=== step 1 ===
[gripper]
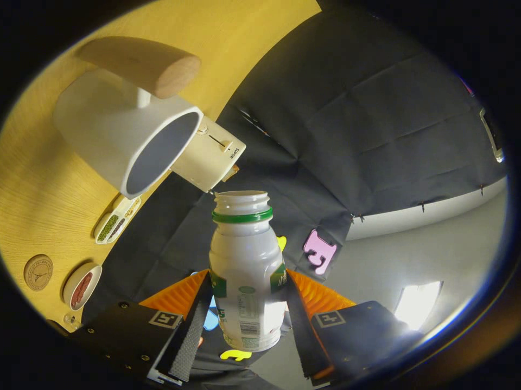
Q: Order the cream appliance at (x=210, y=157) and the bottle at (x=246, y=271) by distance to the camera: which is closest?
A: the bottle
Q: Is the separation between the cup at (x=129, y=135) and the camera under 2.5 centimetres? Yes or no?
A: no
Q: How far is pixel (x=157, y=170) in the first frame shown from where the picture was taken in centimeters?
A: 12.9 centimetres
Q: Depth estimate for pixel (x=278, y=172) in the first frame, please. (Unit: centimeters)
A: 121.7 centimetres
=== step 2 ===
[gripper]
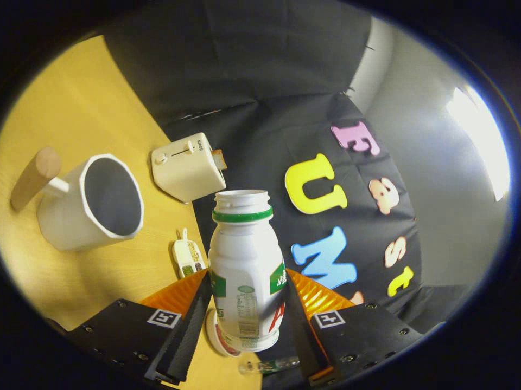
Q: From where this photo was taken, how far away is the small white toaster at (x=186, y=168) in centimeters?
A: 42.6 centimetres
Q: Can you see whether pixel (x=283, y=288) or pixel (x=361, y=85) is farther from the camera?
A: pixel (x=361, y=85)
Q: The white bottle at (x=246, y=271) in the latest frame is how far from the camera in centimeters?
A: 9.8 centimetres
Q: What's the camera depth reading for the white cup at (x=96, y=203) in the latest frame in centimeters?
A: 11.5 centimetres
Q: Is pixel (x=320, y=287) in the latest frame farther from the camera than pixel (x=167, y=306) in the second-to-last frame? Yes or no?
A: yes
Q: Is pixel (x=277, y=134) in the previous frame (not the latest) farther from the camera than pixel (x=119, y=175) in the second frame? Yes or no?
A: yes
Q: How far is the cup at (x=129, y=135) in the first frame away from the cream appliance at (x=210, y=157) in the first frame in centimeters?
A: 38.0 centimetres
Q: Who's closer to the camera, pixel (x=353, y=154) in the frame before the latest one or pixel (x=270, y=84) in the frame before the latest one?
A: pixel (x=270, y=84) in the frame before the latest one
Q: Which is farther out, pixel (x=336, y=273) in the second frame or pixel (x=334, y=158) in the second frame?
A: pixel (x=334, y=158) in the second frame
